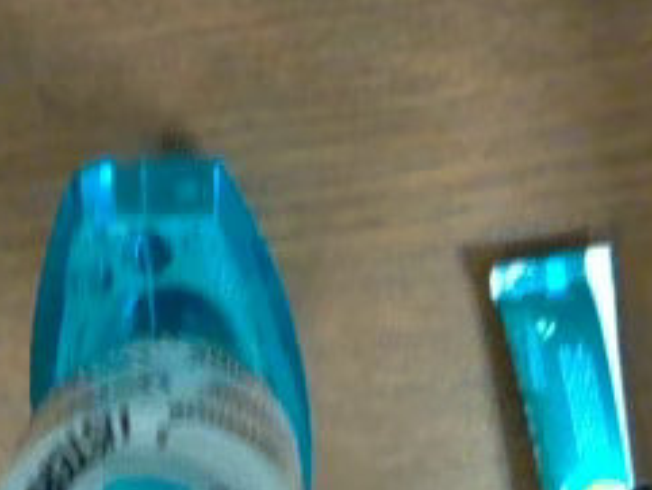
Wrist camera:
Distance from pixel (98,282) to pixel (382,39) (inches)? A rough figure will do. Somewhere around 6 inches.
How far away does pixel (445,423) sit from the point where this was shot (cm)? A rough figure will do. Looks like 26 centimetres.
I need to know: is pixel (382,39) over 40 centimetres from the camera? No
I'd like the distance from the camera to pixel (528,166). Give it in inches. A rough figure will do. Maybe 10 inches.
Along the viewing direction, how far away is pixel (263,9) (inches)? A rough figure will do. 10 inches.
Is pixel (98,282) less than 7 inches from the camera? Yes
